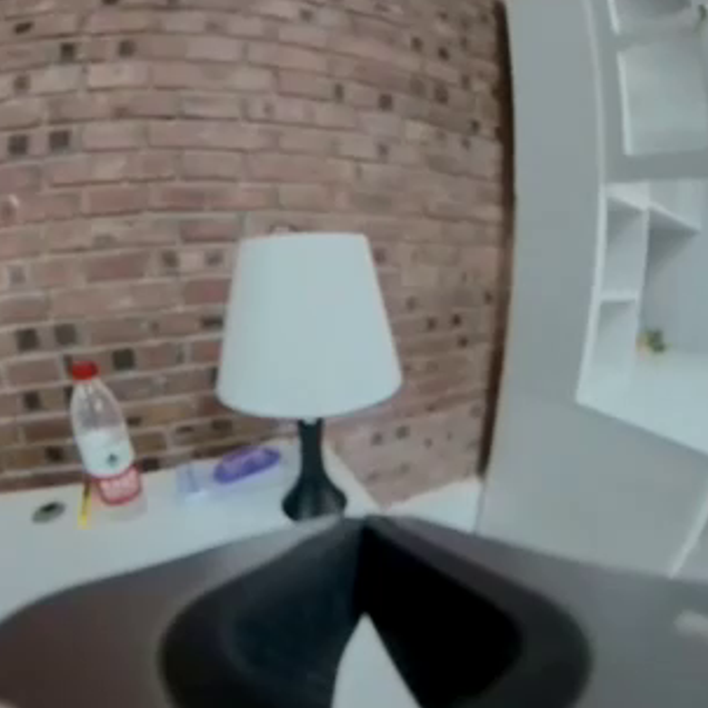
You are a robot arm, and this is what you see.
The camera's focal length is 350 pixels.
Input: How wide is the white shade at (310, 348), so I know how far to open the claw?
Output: approximately 167 mm
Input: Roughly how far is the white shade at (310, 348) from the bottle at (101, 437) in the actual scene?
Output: approximately 299 mm
